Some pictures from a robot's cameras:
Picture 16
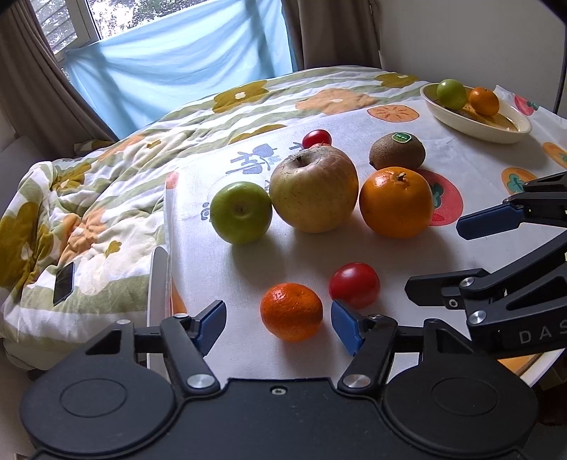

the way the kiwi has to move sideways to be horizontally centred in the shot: left.
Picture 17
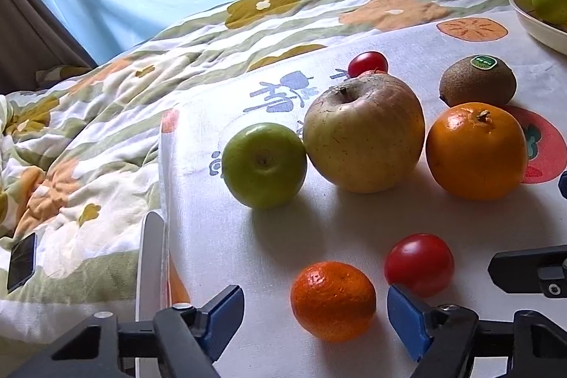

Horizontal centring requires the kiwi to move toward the left.
